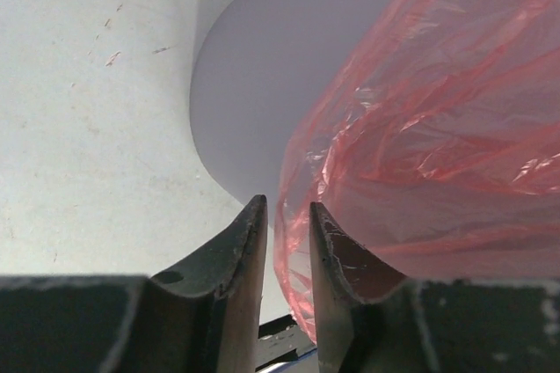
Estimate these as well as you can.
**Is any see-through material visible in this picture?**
Yes, there is.

**aim check on the point at pixel (x=256, y=83), tolerance 1.5 inches**
yes

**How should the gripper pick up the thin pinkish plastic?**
Pinch a gathered fold gently and lift slowly so the thin film doesn't tear.

**How far ahead of the fingertips is the point at pixel (x=256, y=83), measured along the gripper's pointing direction? Roughly is fine.**
Along the tool axis, the point at pixel (x=256, y=83) sits beyond the tool tip by 4 inches.

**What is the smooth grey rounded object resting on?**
A scuffed, pale surface

